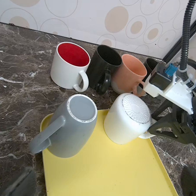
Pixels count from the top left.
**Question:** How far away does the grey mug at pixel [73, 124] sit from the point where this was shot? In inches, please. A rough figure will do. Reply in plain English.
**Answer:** From the lens, the grey mug at pixel [73, 124] is about 9 inches away.

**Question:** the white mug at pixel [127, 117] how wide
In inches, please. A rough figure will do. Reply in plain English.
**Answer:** The white mug at pixel [127, 117] measures 4 inches across.

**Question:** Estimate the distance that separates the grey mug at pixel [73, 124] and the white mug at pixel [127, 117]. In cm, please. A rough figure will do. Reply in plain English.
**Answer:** Between the grey mug at pixel [73, 124] and the white mug at pixel [127, 117], the distance is 12 centimetres.

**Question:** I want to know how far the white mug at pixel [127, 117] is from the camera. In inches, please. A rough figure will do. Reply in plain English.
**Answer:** From the viewpoint of this photo, the white mug at pixel [127, 117] is 12 inches away.

